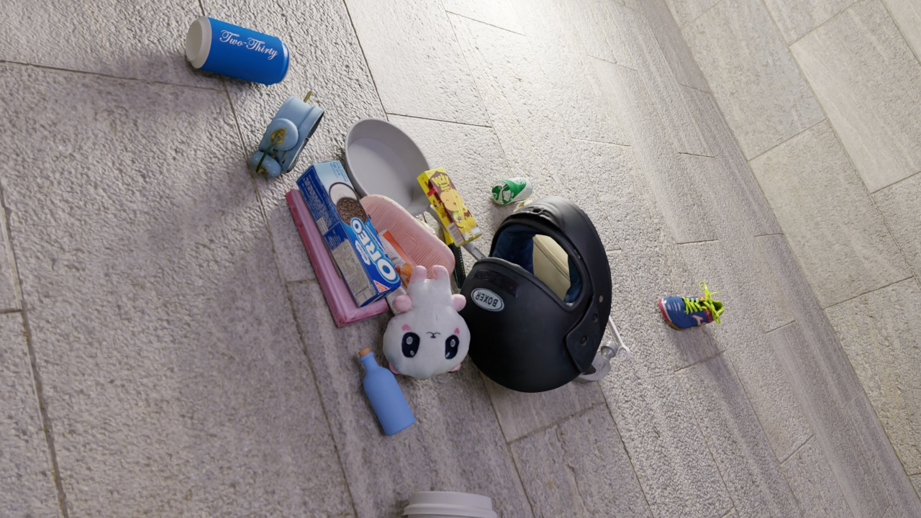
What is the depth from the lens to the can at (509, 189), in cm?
143.3
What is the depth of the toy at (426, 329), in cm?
103.4
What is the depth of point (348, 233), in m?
0.985
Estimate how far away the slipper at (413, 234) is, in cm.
111.7
